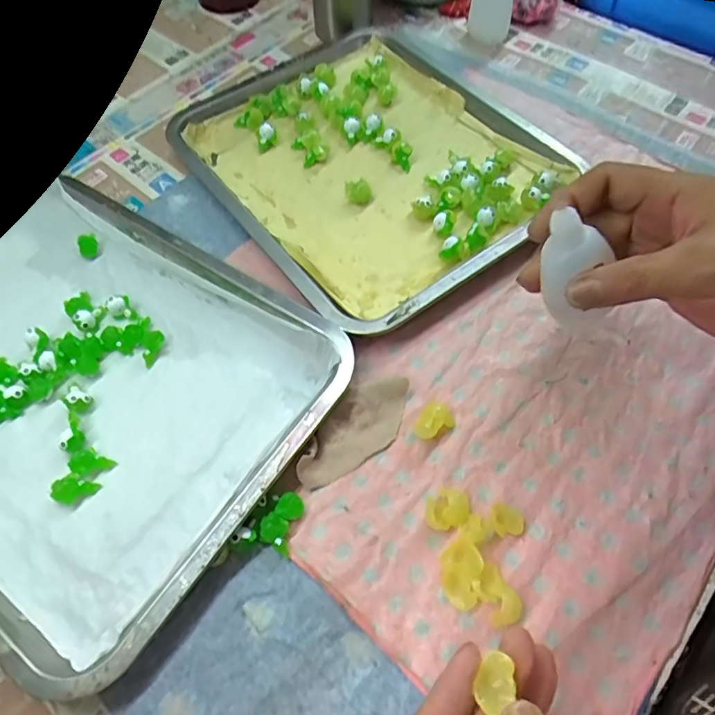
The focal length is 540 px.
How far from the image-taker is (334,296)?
40.3 cm

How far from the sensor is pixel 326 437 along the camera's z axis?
0.350 m

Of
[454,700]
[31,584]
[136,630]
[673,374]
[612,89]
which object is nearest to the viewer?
[454,700]

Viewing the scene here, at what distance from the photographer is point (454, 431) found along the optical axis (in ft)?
1.170

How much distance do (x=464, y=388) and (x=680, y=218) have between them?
0.163m

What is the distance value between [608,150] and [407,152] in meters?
0.179

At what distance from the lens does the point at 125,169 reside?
0.495 metres

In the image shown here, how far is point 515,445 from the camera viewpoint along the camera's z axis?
1.149 feet

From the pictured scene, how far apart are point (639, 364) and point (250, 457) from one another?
0.275m

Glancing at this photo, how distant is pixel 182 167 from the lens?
0.486 m

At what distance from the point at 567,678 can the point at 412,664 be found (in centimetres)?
8.0

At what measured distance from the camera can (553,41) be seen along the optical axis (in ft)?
1.813

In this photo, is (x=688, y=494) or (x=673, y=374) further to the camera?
(x=673, y=374)

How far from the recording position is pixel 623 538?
0.316m

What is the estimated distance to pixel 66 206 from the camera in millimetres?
458

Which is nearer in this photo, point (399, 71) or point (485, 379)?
point (485, 379)

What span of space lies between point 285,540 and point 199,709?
0.093 m

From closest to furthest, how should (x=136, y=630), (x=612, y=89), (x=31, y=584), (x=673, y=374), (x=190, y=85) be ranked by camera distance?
1. (x=136, y=630)
2. (x=31, y=584)
3. (x=673, y=374)
4. (x=612, y=89)
5. (x=190, y=85)

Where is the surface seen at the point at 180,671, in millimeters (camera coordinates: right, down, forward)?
(-95, 169, 290)

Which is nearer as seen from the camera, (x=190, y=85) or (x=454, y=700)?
(x=454, y=700)

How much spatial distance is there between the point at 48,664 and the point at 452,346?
306 mm

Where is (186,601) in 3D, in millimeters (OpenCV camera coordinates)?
(-97, 138, 304)

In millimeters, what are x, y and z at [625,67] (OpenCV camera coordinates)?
(252, -273, 506)
